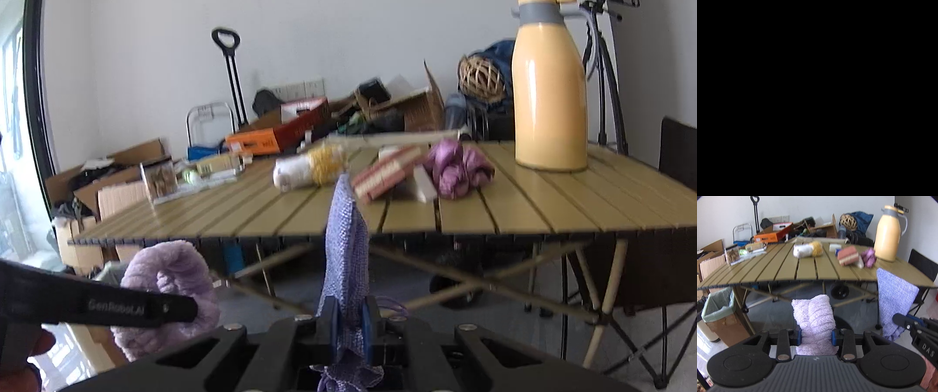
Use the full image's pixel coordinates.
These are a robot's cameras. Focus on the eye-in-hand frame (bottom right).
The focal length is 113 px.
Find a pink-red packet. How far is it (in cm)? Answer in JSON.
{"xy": [847, 255], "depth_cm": 34.2}
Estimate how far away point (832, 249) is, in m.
0.510
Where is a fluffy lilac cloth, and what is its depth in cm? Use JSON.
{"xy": [816, 316], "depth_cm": 11.7}
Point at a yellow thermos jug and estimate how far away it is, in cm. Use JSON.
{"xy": [887, 234], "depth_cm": 41.4}
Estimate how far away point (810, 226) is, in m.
0.942
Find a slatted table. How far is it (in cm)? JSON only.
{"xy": [781, 268], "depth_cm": 34.8}
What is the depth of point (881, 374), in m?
0.039
